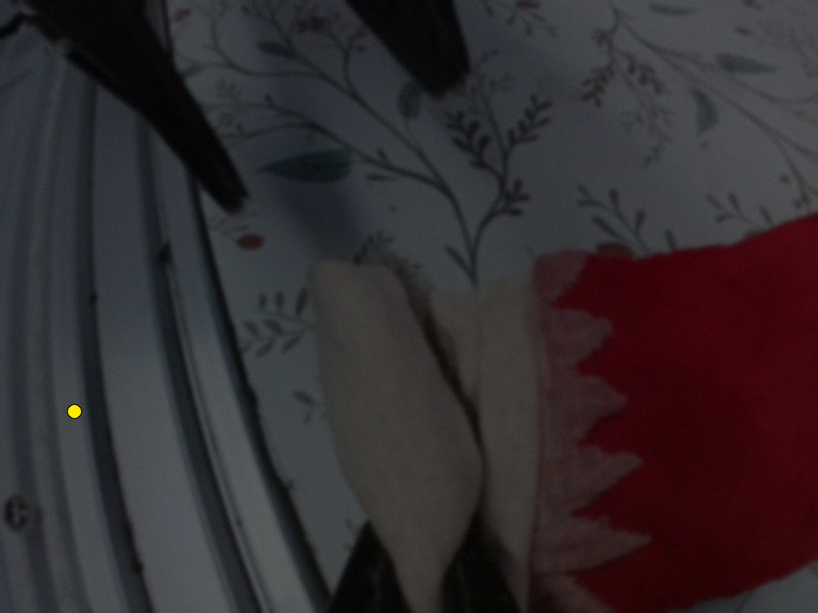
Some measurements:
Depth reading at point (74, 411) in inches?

4.9 in

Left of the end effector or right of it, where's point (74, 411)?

left

